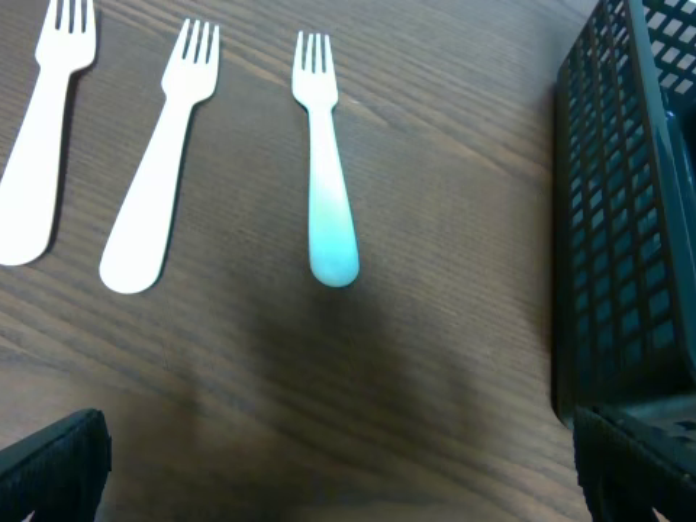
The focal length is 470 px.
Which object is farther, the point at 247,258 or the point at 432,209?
the point at 432,209

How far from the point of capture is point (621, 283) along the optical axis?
18.0 cm

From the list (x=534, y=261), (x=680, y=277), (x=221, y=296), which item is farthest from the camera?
(x=534, y=261)

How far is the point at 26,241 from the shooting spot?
0.610 ft

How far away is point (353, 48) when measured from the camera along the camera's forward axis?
30.2 centimetres

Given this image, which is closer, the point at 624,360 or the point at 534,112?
the point at 624,360

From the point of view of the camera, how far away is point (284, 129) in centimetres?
25.2

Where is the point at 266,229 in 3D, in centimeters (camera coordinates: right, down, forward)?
(-3.8, -1.4, 21.8)

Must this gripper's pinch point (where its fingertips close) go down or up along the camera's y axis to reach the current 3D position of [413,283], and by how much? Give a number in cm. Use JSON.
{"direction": "up", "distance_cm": 2.3}

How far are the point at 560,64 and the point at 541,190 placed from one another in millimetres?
141

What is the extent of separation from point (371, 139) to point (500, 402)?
0.152 metres

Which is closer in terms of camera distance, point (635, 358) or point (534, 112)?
point (635, 358)

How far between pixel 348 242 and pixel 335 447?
0.091 metres

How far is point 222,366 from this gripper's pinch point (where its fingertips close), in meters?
0.101

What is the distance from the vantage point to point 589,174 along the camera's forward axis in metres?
0.234

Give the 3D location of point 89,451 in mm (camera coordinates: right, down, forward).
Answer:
(-49, 36, 89)

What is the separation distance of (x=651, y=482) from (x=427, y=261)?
16.3cm

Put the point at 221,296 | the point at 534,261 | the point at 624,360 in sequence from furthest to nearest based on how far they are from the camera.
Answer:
the point at 534,261
the point at 221,296
the point at 624,360

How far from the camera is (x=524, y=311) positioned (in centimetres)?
23.0

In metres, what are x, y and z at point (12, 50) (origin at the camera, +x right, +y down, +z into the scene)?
(-0.168, -0.106, 0.234)

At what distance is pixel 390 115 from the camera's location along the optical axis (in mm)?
278

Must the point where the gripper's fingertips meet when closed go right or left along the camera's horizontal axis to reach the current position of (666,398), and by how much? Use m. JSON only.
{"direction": "right", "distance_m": 0.099}

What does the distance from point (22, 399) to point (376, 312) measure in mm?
136

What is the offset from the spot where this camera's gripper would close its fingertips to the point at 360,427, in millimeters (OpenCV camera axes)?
(5, 31, 89)

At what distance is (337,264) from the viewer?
0.705ft

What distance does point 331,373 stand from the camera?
0.629ft

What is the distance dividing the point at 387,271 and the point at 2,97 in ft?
0.650
